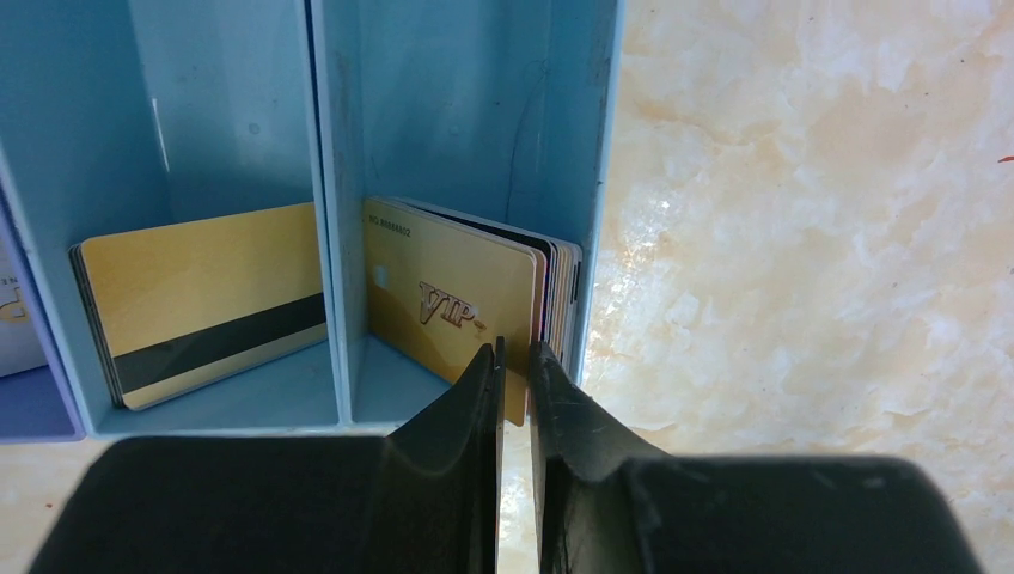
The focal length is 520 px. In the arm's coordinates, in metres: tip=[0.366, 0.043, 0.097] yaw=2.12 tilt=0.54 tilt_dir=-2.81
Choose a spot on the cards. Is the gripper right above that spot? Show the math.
Cards: pixel (556, 299)
Spot straight below the gripper: (514, 350)
Offset right in the picture: about 0.012 m
Offset up in the picture: about 0.016 m
Picture right, in the arm's axes = (cos(yaw), sin(yaw)) = (cos(2.12), sin(2.12)) = (-0.522, 0.853)
Picture up, in the arm's axes = (-sin(yaw), cos(yaw)) = (-0.853, -0.522)
Move = offset right * picture right + offset up * picture up = 0.012 * (-0.522, 0.853) + 0.016 * (-0.853, -0.522) = (-0.020, 0.002) m
Goal = tip + move = (0.366, 0.043) + (-0.020, 0.002) = (0.346, 0.045) m
Distance to move = sqrt((-0.020)^2 + 0.002^2) = 0.02010 m
Lined up (within 0.02 m)? 0.02010 >= 0.02, so no
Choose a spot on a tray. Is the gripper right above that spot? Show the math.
Tray: pixel (341, 179)
Spot straight below the gripper: (514, 350)
Offset right in the picture: about -0.047 m
Offset up in the picture: about 0.048 m
Picture right, in the arm's axes = (cos(yaw), sin(yaw)) = (cos(2.12), sin(2.12)) = (-0.522, 0.853)
Picture up, in the arm's axes = (-sin(yaw), cos(yaw)) = (-0.853, -0.522)
Move = offset right * picture right + offset up * picture up = -0.047 * (-0.522, 0.853) + 0.048 * (-0.853, -0.522) = (-0.016, -0.065) m
Goal = tip + move = (0.366, 0.043) + (-0.016, -0.065) = (0.350, -0.022) m
Distance to move = sqrt((-0.016)^2 + (-0.065)^2) = 0.067 m
Lined up (within 0.02 m)? 0.067 >= 0.02, so no
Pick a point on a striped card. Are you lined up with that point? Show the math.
Striped card: pixel (203, 311)
Spot straight below the gripper: (514, 350)
Offset right in the picture: about -0.097 m
Offset up in the picture: about 0.007 m
Picture right, in the arm's axes = (cos(yaw), sin(yaw)) = (cos(2.12), sin(2.12)) = (-0.522, 0.853)
Picture up, in the arm's axes = (-sin(yaw), cos(yaw)) = (-0.853, -0.522)
Move = offset right * picture right + offset up * picture up = -0.097 * (-0.522, 0.853) + 0.007 * (-0.853, -0.522) = (0.045, -0.086) m
Goal = tip + move = (0.366, 0.043) + (0.045, -0.086) = (0.411, -0.043) m
Distance to move = sqrt(0.045^2 + (-0.086)^2) = 0.097 m
Lined up (within 0.02 m)? 0.097 >= 0.02, so no
